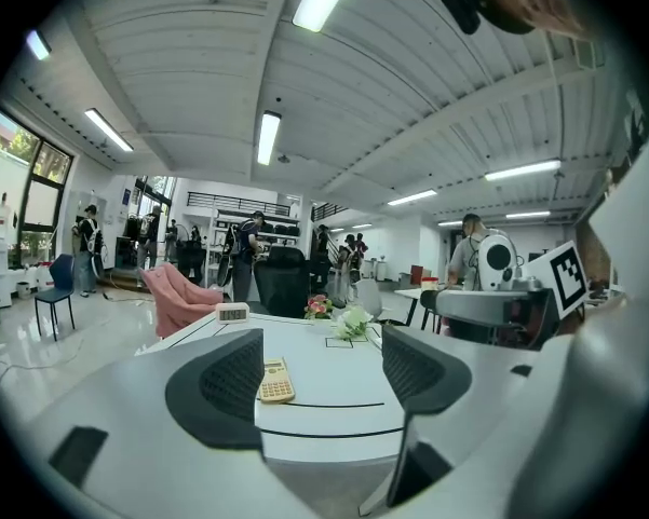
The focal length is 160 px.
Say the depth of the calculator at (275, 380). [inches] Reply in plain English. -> From where the picture was taken, the calculator at (275, 380) is about 12.8 in away.
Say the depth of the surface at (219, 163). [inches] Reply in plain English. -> From where the picture was taken, the surface at (219, 163) is about 105.7 in away.
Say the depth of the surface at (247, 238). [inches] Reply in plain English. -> From where the picture was taken, the surface at (247, 238) is about 84.6 in away.
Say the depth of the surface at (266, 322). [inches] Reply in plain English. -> From where the picture was taken, the surface at (266, 322) is about 26.3 in away.
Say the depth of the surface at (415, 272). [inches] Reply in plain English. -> From where the picture was taken, the surface at (415, 272) is about 185.4 in away.
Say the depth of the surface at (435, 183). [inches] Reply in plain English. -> From where the picture was taken, the surface at (435, 183) is about 117.7 in away.
